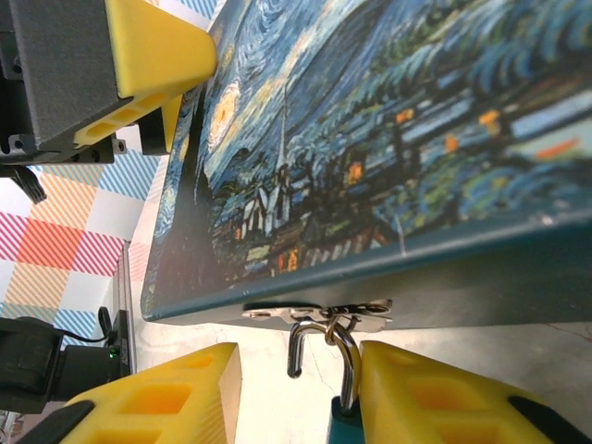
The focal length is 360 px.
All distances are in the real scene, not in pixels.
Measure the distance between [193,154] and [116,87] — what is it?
3.3 cm

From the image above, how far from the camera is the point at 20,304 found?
0.67m

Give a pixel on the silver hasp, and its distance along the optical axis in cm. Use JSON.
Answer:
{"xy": [319, 314], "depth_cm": 8.2}

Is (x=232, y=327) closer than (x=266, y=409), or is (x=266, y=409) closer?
(x=266, y=409)

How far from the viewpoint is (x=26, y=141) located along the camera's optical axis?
131mm

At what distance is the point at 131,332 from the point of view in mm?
467

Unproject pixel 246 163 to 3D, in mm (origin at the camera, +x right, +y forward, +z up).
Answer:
(-11, 88, 14)

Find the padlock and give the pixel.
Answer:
(342, 431)

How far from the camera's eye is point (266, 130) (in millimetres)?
84

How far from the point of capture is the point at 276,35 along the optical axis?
9.5 cm

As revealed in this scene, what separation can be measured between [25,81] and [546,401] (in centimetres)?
17.8

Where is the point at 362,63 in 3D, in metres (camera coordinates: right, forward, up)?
(0.012, 0.061, 0.027)

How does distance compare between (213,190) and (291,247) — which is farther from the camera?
(213,190)

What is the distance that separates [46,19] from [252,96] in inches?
3.05

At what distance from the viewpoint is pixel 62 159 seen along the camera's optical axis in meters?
0.15

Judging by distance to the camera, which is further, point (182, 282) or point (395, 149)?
point (182, 282)

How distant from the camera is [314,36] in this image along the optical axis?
78mm

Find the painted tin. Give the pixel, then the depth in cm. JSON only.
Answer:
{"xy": [388, 120], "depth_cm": 5.2}

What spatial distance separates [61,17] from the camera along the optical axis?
116 mm

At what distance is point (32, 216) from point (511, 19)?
75.8 centimetres
